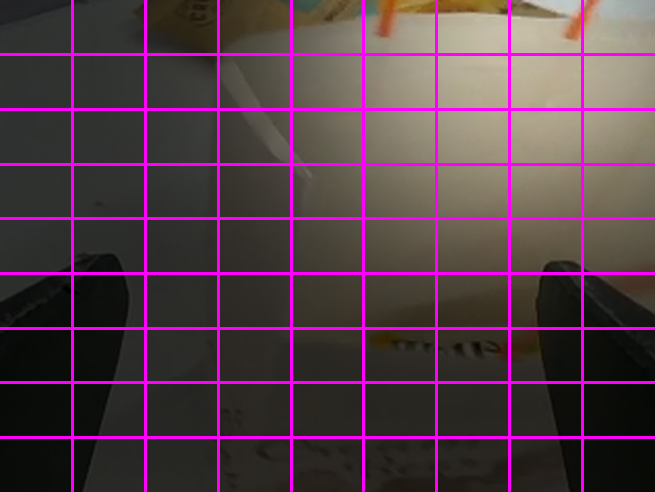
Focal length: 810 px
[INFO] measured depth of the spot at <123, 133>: 56.2cm
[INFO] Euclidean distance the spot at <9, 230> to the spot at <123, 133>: 10.1cm
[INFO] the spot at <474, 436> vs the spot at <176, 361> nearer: the spot at <474, 436>
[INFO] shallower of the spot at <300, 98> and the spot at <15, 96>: the spot at <300, 98>
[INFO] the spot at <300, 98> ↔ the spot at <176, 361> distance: 24.5cm
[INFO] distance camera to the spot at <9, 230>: 51.4cm
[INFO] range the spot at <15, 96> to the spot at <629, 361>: 54.2cm
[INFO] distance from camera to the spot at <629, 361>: 9.9cm
